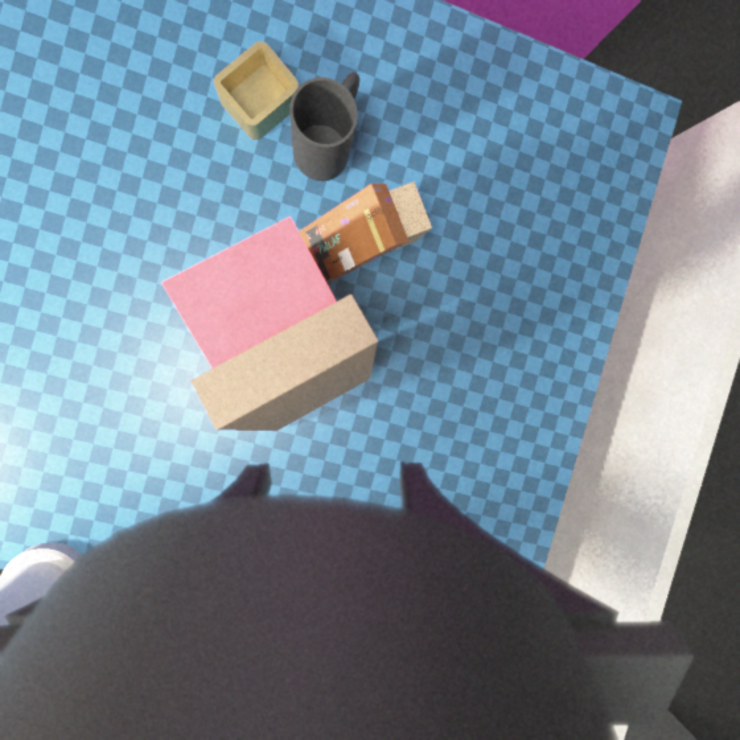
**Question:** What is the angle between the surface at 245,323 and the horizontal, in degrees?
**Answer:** 0 deg

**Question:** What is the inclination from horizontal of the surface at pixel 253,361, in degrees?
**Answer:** 13 deg

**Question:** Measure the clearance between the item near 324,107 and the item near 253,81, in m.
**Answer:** 0.02 m

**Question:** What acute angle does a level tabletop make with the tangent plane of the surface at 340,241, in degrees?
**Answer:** 44 deg

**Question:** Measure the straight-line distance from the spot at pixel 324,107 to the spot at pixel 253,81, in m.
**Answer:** 0.10 m

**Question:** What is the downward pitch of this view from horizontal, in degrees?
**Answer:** 81 deg

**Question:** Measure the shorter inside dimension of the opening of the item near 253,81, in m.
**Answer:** 0.05 m

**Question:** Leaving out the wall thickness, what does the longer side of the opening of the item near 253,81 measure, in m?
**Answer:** 0.06 m

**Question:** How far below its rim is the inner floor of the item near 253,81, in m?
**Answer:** 0.03 m

